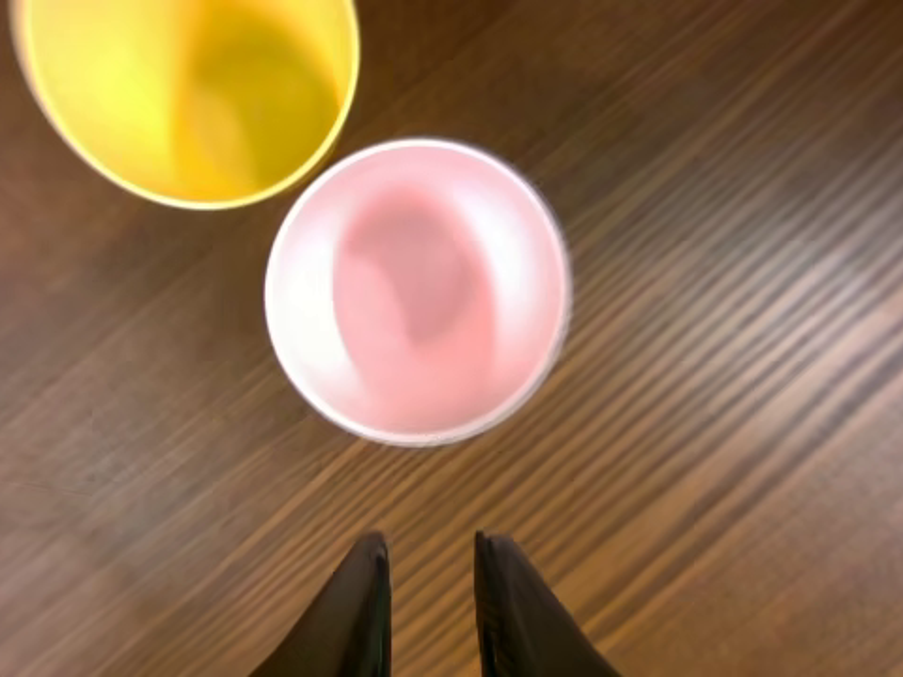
### Counting items across the picture from one side, which side, right or left, should you count from for the pink cup near (418,288) to be counted before the yellow cup near (192,94)?
right

### After img = np.fliplr(img), which side of the pink cup near (418,288) is the yellow cup near (192,94) on, right or left?
right

### After mirroring the image top-to-bottom, which would appear higher, the pink cup near (418,288) or the yellow cup near (192,94)?
the pink cup

